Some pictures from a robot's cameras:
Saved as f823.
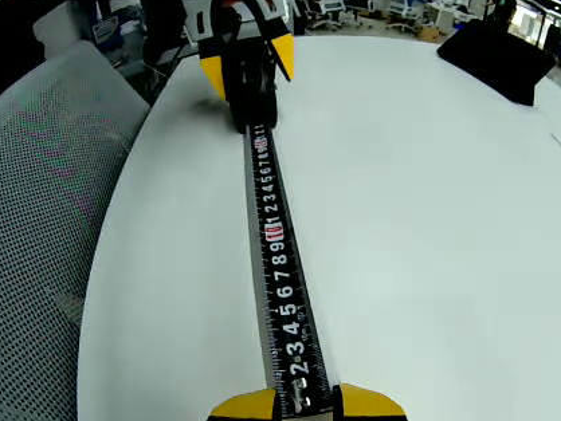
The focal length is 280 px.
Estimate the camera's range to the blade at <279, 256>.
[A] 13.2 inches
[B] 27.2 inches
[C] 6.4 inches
C
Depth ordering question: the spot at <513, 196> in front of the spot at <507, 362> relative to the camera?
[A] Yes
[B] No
B
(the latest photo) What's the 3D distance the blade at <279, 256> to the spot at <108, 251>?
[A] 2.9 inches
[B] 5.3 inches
B
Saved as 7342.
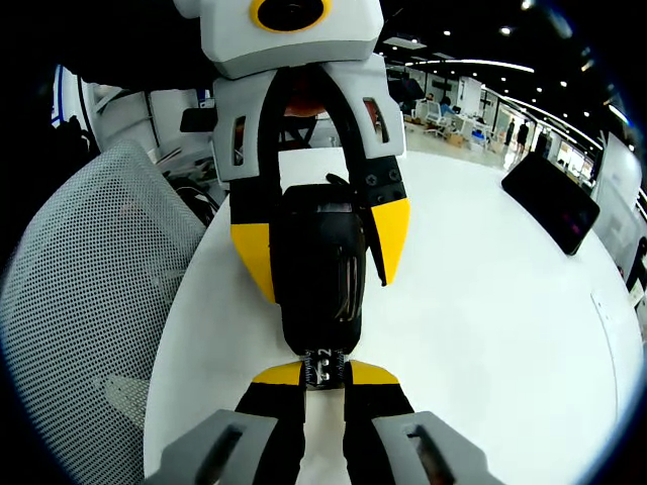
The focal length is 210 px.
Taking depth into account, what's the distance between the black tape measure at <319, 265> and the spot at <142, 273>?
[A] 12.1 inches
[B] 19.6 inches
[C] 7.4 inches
C
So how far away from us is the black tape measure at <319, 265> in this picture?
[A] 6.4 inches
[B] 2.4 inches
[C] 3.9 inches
C
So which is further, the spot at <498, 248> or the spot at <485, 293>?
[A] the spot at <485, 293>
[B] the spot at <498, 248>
B
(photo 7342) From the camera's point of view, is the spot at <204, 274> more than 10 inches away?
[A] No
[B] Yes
A
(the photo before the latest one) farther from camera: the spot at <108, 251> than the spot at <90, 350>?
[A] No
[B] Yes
B
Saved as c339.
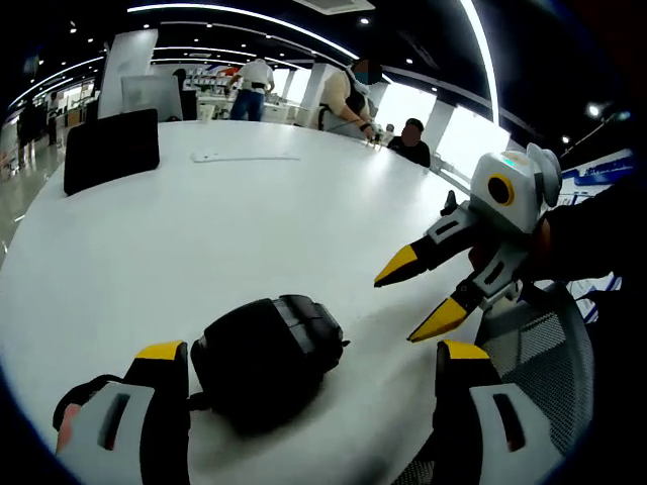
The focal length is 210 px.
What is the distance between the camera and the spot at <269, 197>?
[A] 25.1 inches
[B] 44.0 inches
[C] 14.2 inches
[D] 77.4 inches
C
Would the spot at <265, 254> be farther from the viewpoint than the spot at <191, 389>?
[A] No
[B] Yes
B
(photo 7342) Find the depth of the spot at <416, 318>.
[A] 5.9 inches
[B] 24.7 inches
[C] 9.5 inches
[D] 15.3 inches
A
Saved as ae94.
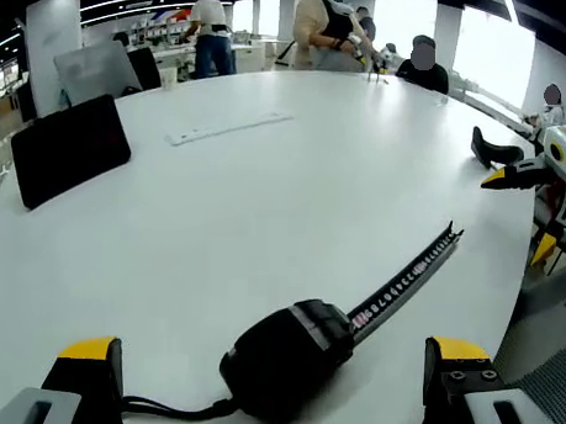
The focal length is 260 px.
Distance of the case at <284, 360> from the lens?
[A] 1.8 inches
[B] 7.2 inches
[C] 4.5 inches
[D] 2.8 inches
C
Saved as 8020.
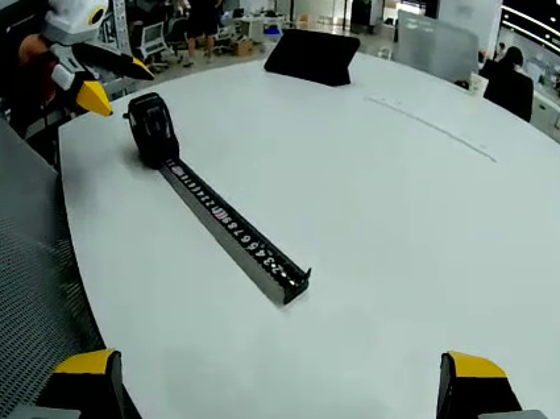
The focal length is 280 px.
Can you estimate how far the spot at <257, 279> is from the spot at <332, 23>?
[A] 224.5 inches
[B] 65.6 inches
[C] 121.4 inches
A
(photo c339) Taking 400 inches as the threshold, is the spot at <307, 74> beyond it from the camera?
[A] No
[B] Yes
A
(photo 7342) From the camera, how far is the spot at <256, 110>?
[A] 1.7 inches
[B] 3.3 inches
B
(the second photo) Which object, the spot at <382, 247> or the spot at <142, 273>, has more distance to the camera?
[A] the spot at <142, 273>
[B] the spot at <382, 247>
A
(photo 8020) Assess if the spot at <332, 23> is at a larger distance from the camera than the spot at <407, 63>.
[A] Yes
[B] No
A
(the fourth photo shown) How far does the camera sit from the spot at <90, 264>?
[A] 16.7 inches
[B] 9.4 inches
B
